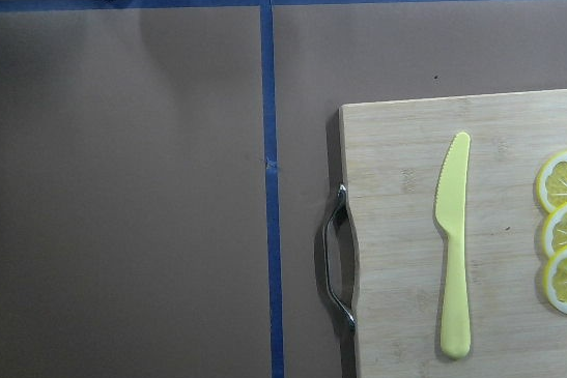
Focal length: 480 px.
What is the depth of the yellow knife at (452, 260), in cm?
36.8
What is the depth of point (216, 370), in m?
0.373
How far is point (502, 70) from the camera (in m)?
0.392
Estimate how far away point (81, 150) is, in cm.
37.4
